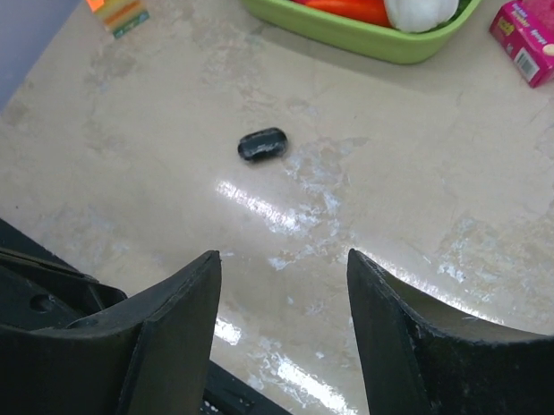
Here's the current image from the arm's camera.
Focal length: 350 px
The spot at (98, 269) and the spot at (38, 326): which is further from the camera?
the spot at (98, 269)

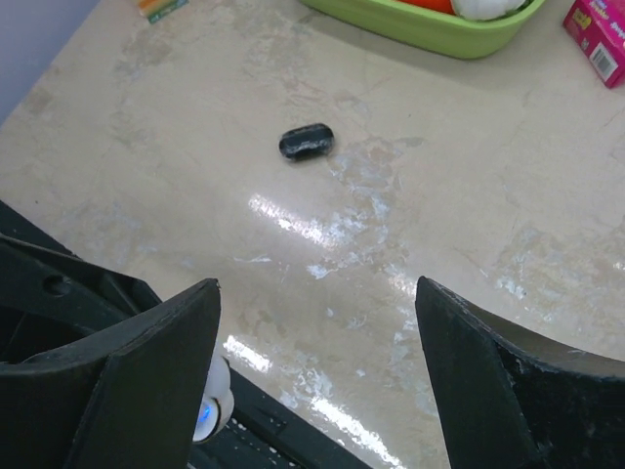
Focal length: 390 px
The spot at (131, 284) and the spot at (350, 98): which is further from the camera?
the spot at (350, 98)

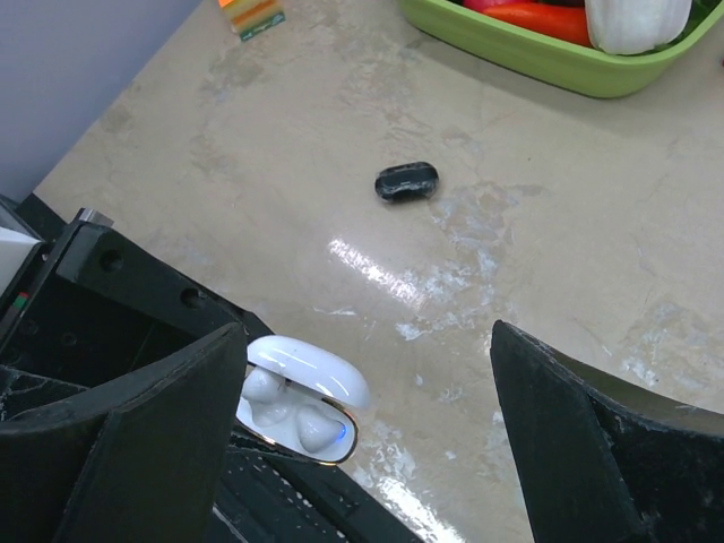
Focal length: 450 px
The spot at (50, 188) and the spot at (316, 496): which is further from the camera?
the spot at (50, 188)

